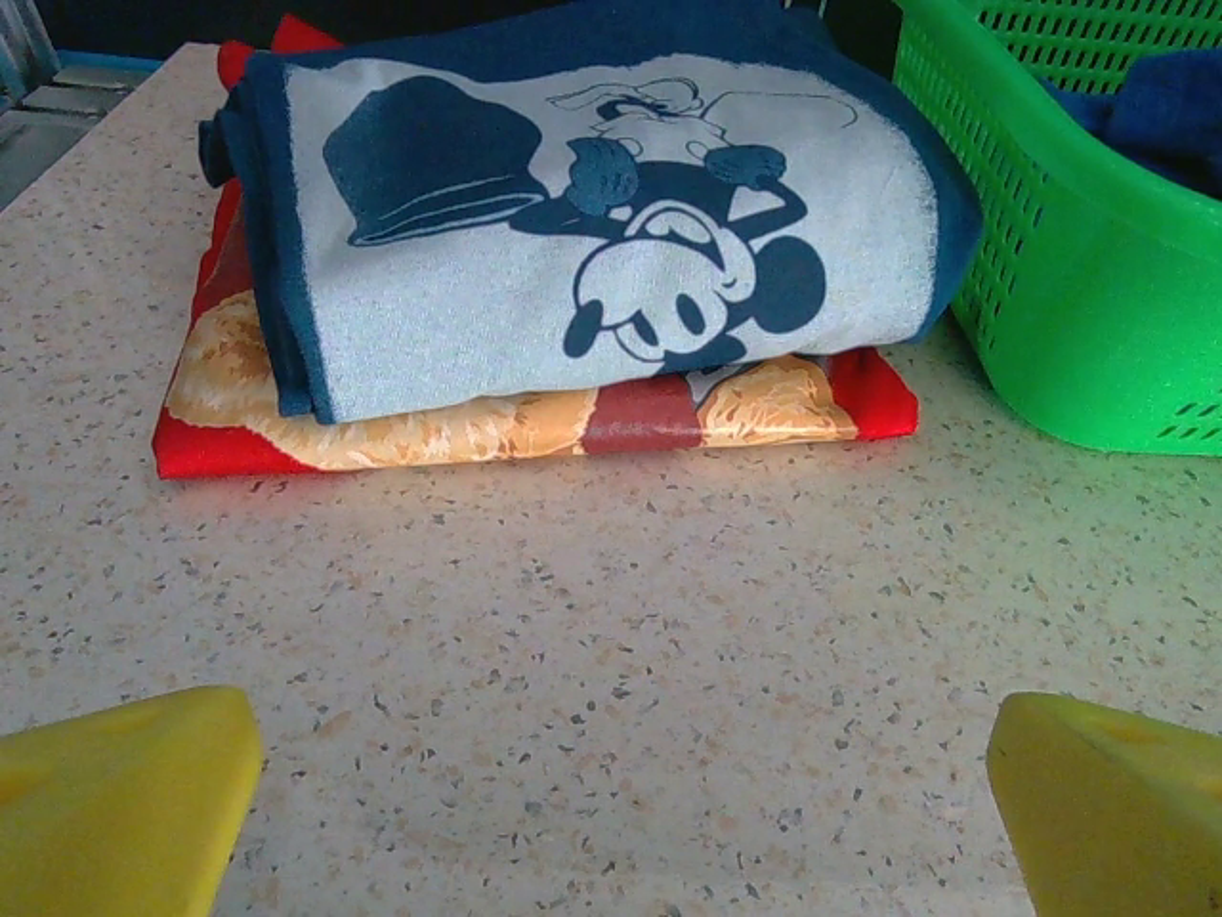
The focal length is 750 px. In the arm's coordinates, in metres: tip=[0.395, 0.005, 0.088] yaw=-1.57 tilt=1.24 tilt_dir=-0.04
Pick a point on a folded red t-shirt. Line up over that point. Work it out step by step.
Folded red t-shirt: at (516, 425)
Spot straight below the gripper: (576, 892)
Error right in the picture ≈ -0.024 m
Error up in the picture ≈ 0.112 m
Picture right, in the arm's axes = (cos(yaw), sin(yaw)) = (cos(-1.57), sin(-1.57)) = (0.001, -1.000)
Picture up, in the arm's axes = (-sin(yaw), cos(yaw)) = (1.000, 0.001)
Move = error right × picture right + error up × picture up = -0.024 × (0.001, -1.000) + 0.112 × (1.000, 0.001) = (0.112, 0.024) m
Goal = tip + move = (0.395, 0.005) + (0.112, 0.024) = (0.507, 0.029) m
Distance to move = √(0.112² + 0.024²) = 0.115 m
Lined up to begin with (within 0.02 m)? 0.115 ≥ 0.02, so no
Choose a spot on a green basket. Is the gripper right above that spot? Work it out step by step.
Green basket: at (1070, 287)
Spot straight below the gripper: (576, 892)
Error right in the picture ≈ 0.129 m
Error up in the picture ≈ 0.141 m
Picture right, in the arm's axes = (cos(yaw), sin(yaw)) = (cos(-1.57), sin(-1.57)) = (0.001, -1.000)
Picture up, in the arm's axes = (-sin(yaw), cos(yaw)) = (1.000, 0.001)
Move = error right × picture right + error up × picture up = 0.129 × (0.001, -1.000) + 0.141 × (1.000, 0.001) = (0.141, -0.129) m
Goal = tip + move = (0.395, 0.005) + (0.141, -0.129) = (0.536, -0.124) m
Distance to move = √(0.141² + (-0.129)²) = 0.191 m
Lined up (within 0.02 m)? 0.191 ≥ 0.02, so no
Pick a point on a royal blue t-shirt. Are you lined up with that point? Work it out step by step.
Royal blue t-shirt: at (1169, 106)
Spot straight below the gripper: (576, 892)
Error right in the picture ≈ 0.209 m
Error up in the picture ≈ 0.254 m
Picture right, in the arm's axes = (cos(yaw), sin(yaw)) = (cos(-1.57), sin(-1.57)) = (0.001, -1.000)
Picture up, in the arm's axes = (-sin(yaw), cos(yaw)) = (1.000, 0.001)
Move = error right × picture right + error up × picture up = 0.209 × (0.001, -1.000) + 0.254 × (1.000, 0.001) = (0.254, -0.209) m
Goal = tip + move = (0.395, 0.005) + (0.254, -0.209) = (0.649, -0.204) m
Distance to move = √(0.254² + (-0.209)²) = 0.329 m
Lined up (within 0.02 m)? 0.329 ≥ 0.02, so no
